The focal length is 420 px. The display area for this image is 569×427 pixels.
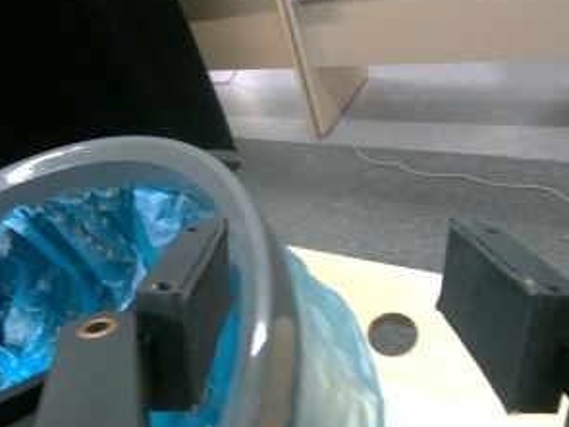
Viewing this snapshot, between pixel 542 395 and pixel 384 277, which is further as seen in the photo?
pixel 384 277

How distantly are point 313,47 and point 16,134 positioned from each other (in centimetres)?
108.4

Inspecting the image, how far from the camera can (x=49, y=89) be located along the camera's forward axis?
4.562 feet

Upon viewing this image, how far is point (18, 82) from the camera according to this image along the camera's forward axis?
4.323 feet

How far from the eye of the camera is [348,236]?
140.6 centimetres

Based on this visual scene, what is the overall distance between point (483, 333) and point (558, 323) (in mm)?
18

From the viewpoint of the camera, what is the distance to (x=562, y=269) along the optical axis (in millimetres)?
1100

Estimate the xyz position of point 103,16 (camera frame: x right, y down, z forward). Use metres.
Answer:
(-0.600, -0.653, 1.413)

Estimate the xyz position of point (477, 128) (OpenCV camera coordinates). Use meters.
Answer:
(0.766, -0.337, 1.638)

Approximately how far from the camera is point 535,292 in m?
0.068

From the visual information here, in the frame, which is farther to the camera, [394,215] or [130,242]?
[394,215]

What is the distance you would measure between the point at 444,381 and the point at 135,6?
5.046ft

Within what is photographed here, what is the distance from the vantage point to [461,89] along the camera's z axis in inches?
73.77

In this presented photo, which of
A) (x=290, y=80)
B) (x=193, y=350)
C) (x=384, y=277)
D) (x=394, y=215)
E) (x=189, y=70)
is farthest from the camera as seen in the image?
(x=290, y=80)

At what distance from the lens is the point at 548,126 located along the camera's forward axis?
5.023 feet

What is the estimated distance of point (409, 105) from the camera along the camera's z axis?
189.9cm

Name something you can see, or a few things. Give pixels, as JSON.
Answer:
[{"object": "ring", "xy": [263, 277]}]

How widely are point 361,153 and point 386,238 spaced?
0.496m
